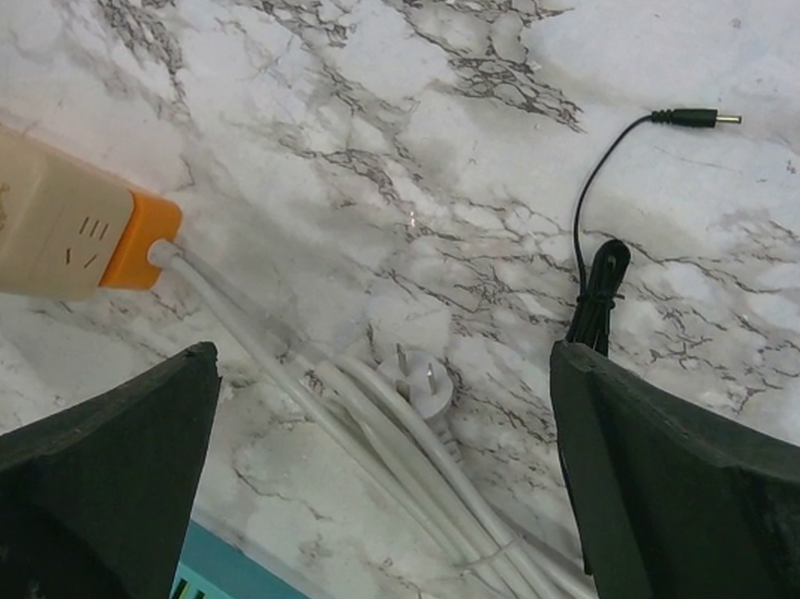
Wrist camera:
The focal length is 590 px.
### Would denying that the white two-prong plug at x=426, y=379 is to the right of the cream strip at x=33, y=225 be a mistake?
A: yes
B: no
A

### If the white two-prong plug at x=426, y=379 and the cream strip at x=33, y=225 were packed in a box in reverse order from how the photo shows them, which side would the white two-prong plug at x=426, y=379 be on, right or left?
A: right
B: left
B

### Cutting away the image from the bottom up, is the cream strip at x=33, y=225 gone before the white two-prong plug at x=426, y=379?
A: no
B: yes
A

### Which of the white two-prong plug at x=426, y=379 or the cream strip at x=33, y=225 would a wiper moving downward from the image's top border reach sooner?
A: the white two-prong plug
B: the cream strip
B

